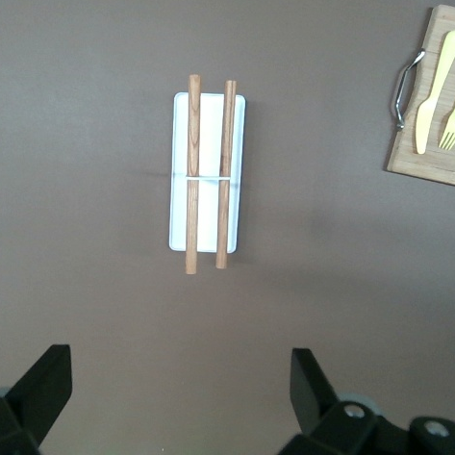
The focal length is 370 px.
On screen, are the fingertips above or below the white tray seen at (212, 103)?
Below
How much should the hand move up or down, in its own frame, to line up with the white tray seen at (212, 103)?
Up: 20.7 cm
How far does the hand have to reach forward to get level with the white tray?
38.6 cm
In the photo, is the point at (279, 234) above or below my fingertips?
Above
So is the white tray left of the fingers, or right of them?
Right
